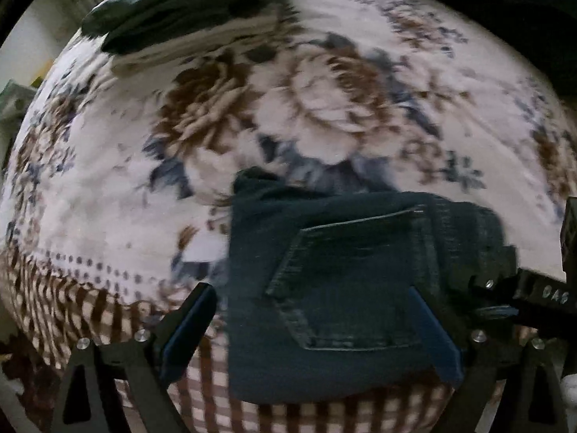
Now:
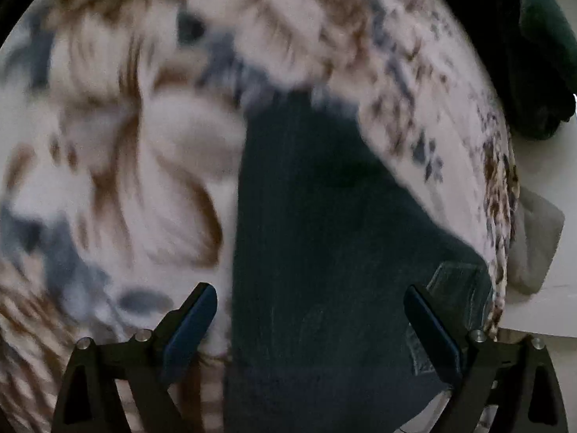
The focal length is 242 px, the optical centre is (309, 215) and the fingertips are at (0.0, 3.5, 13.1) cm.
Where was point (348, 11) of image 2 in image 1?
[364, 84]
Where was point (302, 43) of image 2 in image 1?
[337, 128]
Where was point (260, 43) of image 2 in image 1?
[311, 141]
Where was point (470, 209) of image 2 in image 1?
[527, 201]
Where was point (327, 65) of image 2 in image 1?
[359, 136]
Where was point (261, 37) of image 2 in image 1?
[310, 136]
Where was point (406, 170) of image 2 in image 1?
[442, 190]
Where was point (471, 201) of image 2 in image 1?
[526, 193]
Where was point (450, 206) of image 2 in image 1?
[499, 206]
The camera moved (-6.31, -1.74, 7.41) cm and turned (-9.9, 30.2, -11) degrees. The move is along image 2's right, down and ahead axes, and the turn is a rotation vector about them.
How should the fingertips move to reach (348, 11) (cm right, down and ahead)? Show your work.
Match in image 1: (364, 84)
Lens distortion: large, but it has little effect on this depth
Corrected for the turn = (364, 84) rotated by (9.9, -30.2, 11) degrees = (264, 27)
Parallax in x = 264 - 348 = -84 px
Pixels from centre = 264 - 309 = -45 px
Depth = (focal length · move right - pixels from centre · move ahead) / parallax = (242 · (-6.31) - (-45) · 7.41) / (-84) = (-1527.02 - (-333.45)) / (-84) = -1193.57 / (-84) = 14.2 cm
Right of the camera ≈ 3.2 cm
Down from the camera ≈ -16.4 cm
Offset = (right, down, depth) - fingertips = (3.2, -16.4, 14.2) - (0.0, 3.5, 13.1) = (3.2, -19.9, 1.1) cm
Between the fingers? no
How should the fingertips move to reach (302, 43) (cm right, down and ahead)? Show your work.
Match in image 1: (337, 128)
Lens distortion: too large to triangulate
Depth ≈ 12.6 cm
Right of the camera ≈ -0.5 cm
Down from the camera ≈ -11.0 cm
Offset = (right, down, depth) - fingertips = (-0.5, -11.0, 12.6) - (0.0, 3.5, 13.1) = (-0.5, -14.5, -0.5) cm
Between the fingers? no
